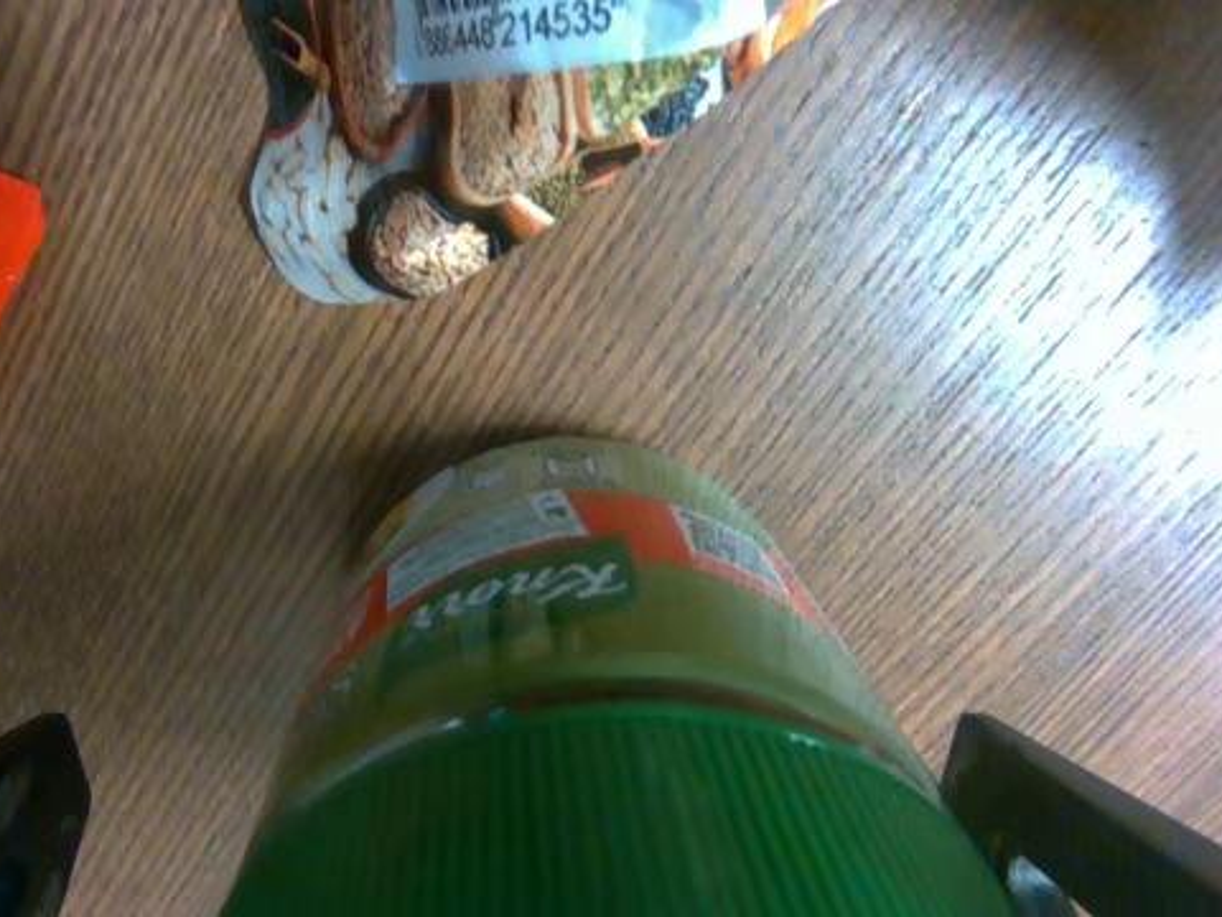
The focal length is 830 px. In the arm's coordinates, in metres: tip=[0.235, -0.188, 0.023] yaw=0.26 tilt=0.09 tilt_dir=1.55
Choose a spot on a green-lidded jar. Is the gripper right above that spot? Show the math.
Green-lidded jar: at (599, 739)
Spot straight below the gripper: (516, 609)
Error right in the picture ~ 0.005 m
Error up in the picture ~ 0.029 m (measured in the arm's xy plane; from this camera angle, the point appears below the landing spot)
Picture right, in the arm's axes = (cos(yaw), sin(yaw)) = (cos(0.26), sin(0.26)) = (0.966, 0.257)
Picture up, in the arm's axes = (-sin(yaw), cos(yaw)) = (-0.257, 0.966)
Move = error right * picture right + error up * picture up = 0.005 * (0.966, 0.257) + 0.029 * (-0.257, 0.966) = (-0.003, 0.029) m
Goal = tip + move = (0.235, -0.188) + (-0.003, 0.029) = (0.232, -0.159) m
Distance to move = sqrt((-0.003)**2 + 0.029**2) = 0.029 m
Lined up (within 0.02 m)? 0.029 >= 0.02, so no
